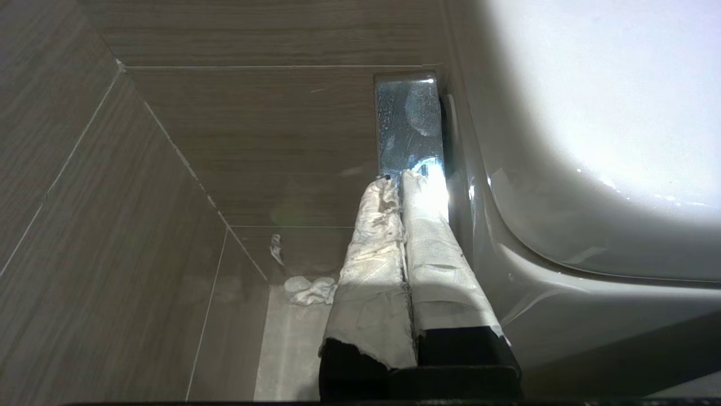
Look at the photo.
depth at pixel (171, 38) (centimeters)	33.0
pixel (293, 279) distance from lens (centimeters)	79.1
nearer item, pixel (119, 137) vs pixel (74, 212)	pixel (74, 212)
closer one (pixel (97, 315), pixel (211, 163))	pixel (97, 315)
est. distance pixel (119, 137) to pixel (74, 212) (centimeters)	8.8
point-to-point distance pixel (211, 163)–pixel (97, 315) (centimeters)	22.3
